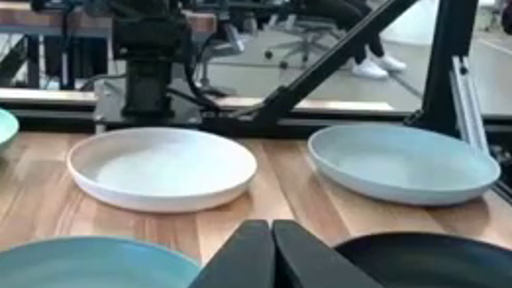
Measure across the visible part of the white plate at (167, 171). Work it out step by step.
Actual size ≈ 18.3 cm
Opposite edges: (69, 170), (256, 170)
Apparent size = 256 − 69 = 187 px
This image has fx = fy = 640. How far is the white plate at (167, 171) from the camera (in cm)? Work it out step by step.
Depth = focal length × actual size / apparent size = 640 × 18.3 / 187 = 62.6 cm
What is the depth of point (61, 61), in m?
1.85
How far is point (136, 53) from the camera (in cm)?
73.3
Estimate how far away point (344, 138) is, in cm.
74.6
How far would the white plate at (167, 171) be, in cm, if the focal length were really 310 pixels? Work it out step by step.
Depth = focal length × actual size / apparent size = 310 × 18.3 / 187 = 30.3 cm
